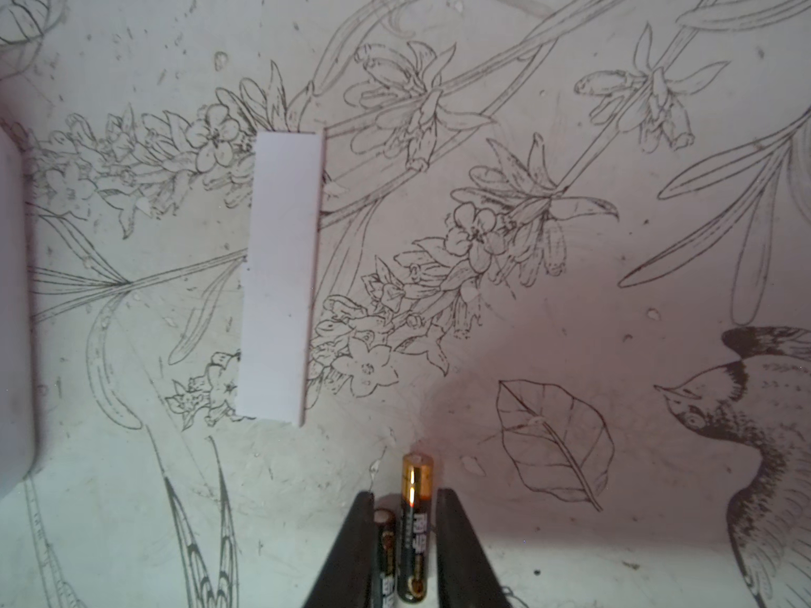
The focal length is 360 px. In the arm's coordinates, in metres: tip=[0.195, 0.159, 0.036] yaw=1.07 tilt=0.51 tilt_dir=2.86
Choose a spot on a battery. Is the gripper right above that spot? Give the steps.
Battery: at (418, 464)
Spot straight below the gripper: (414, 478)
Error right in the image ≈ 0.001 m
Error up in the image ≈ 0.004 m
Image right, in the arm's axes = (cos(yaw), sin(yaw)) = (cos(1.07), sin(1.07)) = (0.480, 0.877)
Image up, in the arm's axes = (-sin(yaw), cos(yaw)) = (-0.877, 0.480)
Move = error right × image right + error up × image up = 0.001 × (0.480, 0.877) + 0.004 × (-0.877, 0.480) = (-0.003, 0.003) m
Target = tip + move = (0.195, 0.159) + (-0.003, 0.003) = (0.192, 0.162) m
Length of the move = √((-0.003)² + 0.003²) = 0.004 m
Lined up (within 0.02 m)? 0.004 < 0.02, so yes
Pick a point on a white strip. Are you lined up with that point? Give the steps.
White strip: at (277, 278)
Spot straight below the gripper: (414, 478)
Error right in the image ≈ -0.049 m
Error up in the image ≈ 0.061 m
Image right, in the arm's axes = (cos(yaw), sin(yaw)) = (cos(1.07), sin(1.07)) = (0.480, 0.877)
Image up, in the arm's axes = (-sin(yaw), cos(yaw)) = (-0.877, 0.480)
Move = error right × image right + error up × image up = -0.049 × (0.480, 0.877) + 0.061 × (-0.877, 0.480) = (-0.077, -0.014) m
Target = tip + move = (0.195, 0.159) + (-0.077, -0.014) = (0.118, 0.145) m
Length of the move = √((-0.077)² + (-0.014)²) = 0.078 m
Lined up (within 0.02 m)? 0.078 ≥ 0.02, so no
